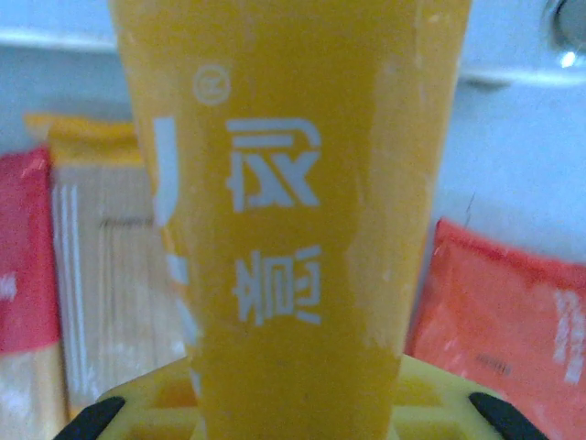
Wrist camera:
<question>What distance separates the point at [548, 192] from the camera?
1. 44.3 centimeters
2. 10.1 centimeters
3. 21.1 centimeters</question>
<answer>3</answer>
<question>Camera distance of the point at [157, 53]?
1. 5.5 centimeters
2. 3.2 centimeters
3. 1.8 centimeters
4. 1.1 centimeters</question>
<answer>1</answer>
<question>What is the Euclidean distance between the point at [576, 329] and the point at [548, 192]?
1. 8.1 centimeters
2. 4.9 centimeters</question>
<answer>1</answer>
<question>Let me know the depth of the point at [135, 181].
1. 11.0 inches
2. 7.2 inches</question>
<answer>2</answer>
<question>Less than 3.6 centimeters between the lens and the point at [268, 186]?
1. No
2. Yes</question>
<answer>1</answer>
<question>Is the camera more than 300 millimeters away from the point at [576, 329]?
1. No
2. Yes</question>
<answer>1</answer>
